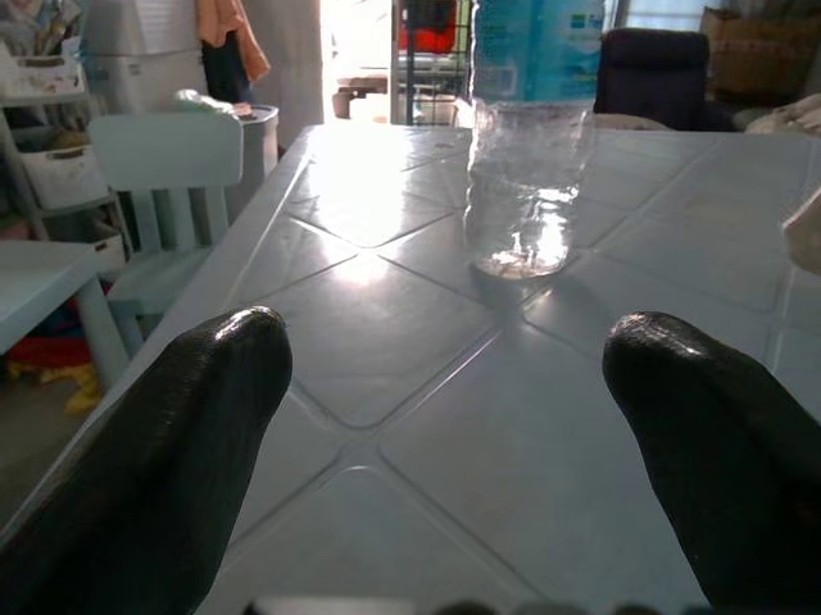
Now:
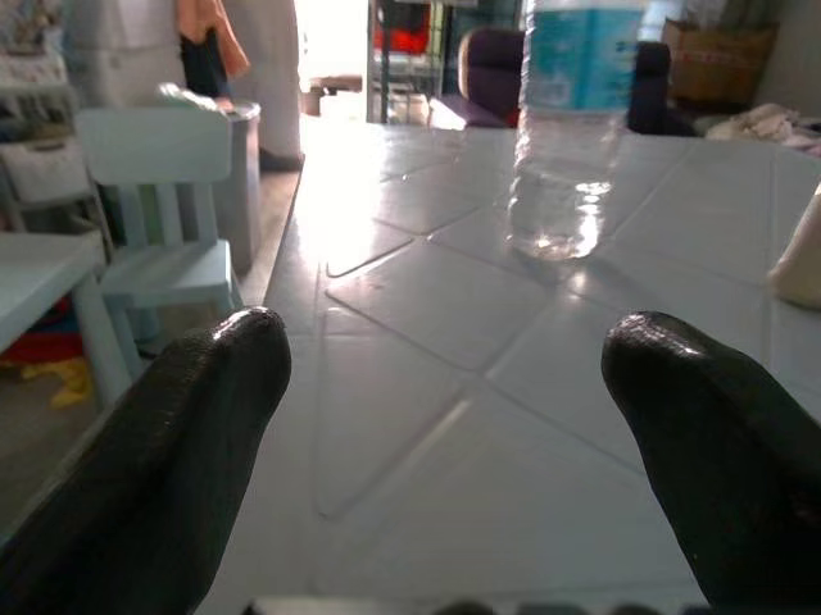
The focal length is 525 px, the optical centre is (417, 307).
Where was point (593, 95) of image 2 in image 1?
[544, 82]
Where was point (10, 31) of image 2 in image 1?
[29, 42]
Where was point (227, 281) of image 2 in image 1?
hidden
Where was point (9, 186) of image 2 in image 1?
[30, 193]
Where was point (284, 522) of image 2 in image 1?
out of view
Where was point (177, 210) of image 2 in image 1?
[190, 215]
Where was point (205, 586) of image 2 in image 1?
on the gripper
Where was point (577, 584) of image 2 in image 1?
out of view
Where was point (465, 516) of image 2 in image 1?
out of view
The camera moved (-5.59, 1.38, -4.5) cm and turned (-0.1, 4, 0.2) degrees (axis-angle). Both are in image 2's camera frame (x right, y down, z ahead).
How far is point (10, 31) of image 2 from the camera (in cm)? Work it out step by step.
Match in image 1: (29, 42)
Lens distortion: small
Corrected for the turn = (29, 42) rotated by (0.1, -4, -0.2) degrees = (-32, 27)
Parallax in x = -32 - 10 = -42 px
Pixels from centre = -32 - 417 = -449 px
Depth = (focal length × move right - pixels from centre × move ahead) / parallax = (525 × (-5.59) - (-449) × (-4.5)) / (-42) = (-2934.75 - 2020.5) / (-42) = -4955.25 / (-42) = 118.0 cm
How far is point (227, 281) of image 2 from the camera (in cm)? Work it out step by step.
Match in image 1: hidden, so can't triangulate
Depth by eye ≈ 117.2 cm
